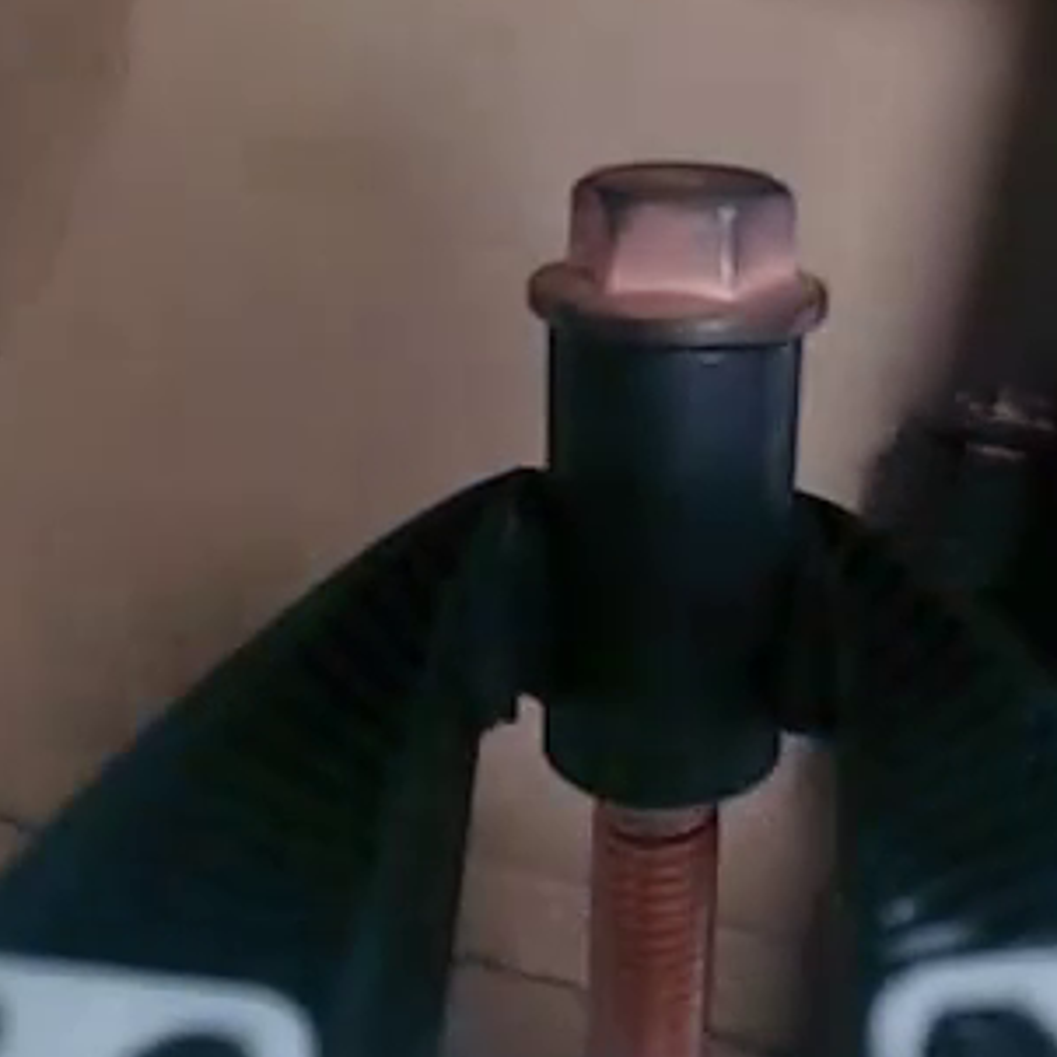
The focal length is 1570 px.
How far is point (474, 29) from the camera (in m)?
0.236
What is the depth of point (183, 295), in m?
0.223
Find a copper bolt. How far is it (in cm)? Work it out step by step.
Pixel: (656, 862)
Endpoints: (588, 966), (707, 970)
Size in pixels = √((707 − 588)² + (970 − 966)²) = 119 px
True size ≈ 1.1 cm
Depth = focal length × true size / size in pixels = 1570 × 1.1 / 119 = 14.5 cm
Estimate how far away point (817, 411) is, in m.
0.210
